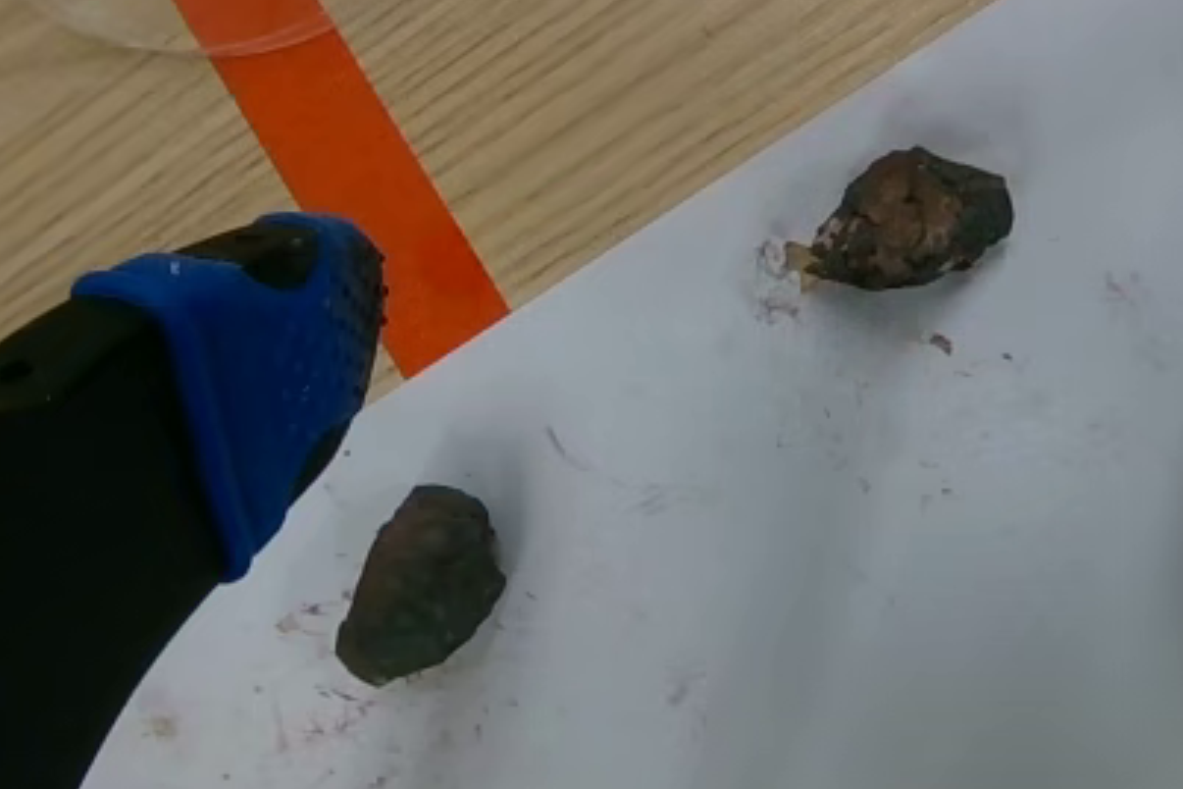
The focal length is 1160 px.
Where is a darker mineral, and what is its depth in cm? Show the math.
Position in the image: (428, 590)
Edges: (353, 672), (483, 513)
Apparent size = sqrt((483 - 353)^2 + (672 - 513)^2) = 205 px
Actual size: about 2.8 cm
Depth = focal length * actual size / apparent size = 1160 * 2.8 / 205 = 15.8 cm
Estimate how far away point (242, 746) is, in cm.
18.1
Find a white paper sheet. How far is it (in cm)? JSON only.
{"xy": [1016, 634], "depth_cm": 17.2}
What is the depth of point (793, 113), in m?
0.17
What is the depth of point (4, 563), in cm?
6.9
